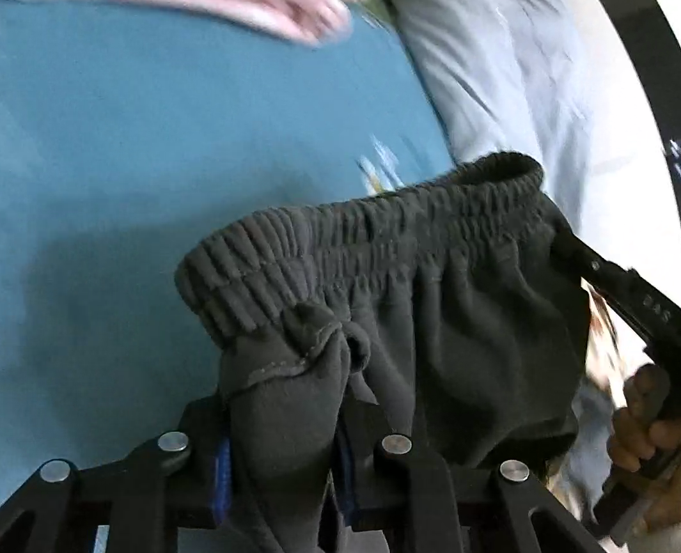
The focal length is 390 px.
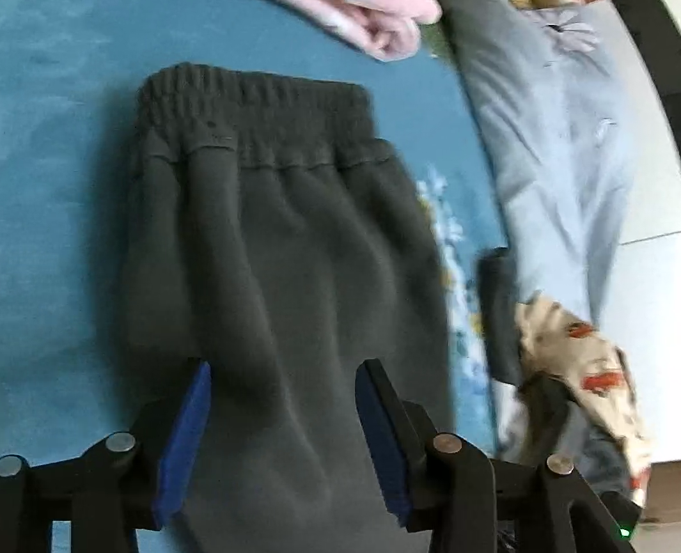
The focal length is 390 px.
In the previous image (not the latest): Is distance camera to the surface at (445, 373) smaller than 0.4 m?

Yes

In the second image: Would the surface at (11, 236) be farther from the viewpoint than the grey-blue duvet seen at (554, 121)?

No

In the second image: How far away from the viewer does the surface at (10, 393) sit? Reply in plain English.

It's 0.101 m away.

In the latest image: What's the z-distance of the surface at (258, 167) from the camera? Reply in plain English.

Roughly 0.156 m.

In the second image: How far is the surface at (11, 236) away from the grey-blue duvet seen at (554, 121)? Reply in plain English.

Around 0.686 m, point to point.

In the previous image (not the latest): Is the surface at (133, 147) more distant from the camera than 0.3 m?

No

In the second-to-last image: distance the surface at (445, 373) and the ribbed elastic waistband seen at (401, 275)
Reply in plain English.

0.053 m or so.

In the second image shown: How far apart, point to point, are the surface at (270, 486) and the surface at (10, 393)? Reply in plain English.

roughly 0.107 m

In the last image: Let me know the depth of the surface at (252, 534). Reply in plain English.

That's 0.141 m.

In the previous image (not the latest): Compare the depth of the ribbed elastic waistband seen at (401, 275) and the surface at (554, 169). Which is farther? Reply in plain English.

That's the surface at (554, 169).

